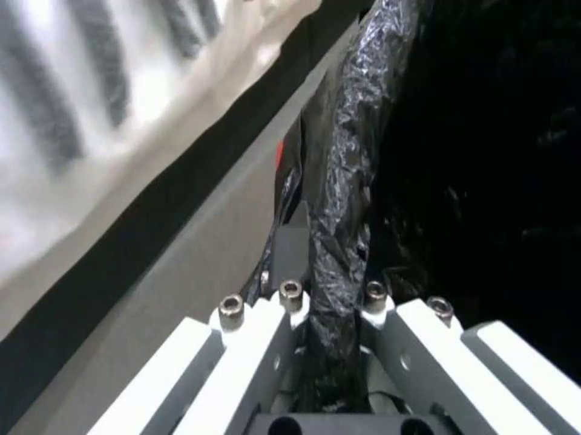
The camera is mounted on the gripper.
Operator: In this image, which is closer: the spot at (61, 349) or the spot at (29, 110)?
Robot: The spot at (29, 110), by the look of it.
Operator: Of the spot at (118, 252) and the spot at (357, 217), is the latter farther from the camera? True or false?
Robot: false
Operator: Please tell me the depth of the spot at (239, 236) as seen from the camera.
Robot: Roughly 44.0 cm from the viewpoint.
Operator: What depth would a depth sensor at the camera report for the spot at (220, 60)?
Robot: I'd say 26.3 cm.
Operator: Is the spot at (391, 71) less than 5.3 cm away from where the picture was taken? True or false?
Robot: false
